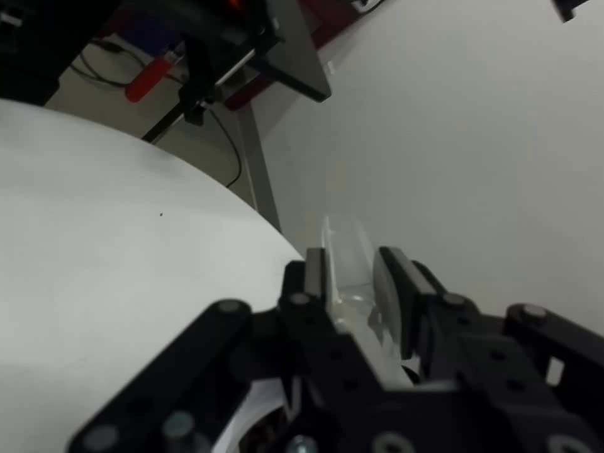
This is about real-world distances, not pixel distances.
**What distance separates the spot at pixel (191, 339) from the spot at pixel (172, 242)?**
Approximately 336mm

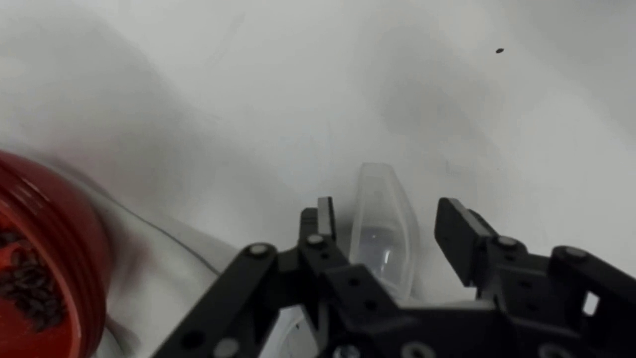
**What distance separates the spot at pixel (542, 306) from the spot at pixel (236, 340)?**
Approximately 76mm

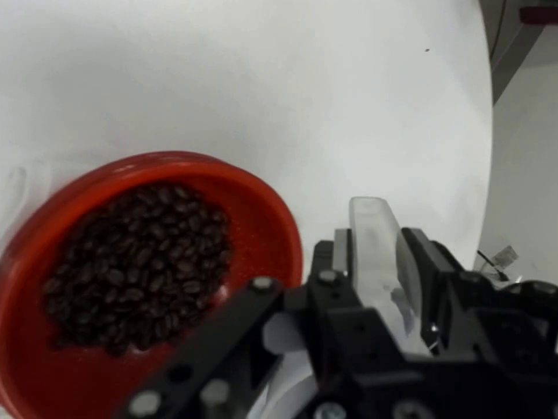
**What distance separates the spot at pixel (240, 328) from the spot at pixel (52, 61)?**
Approximately 192mm

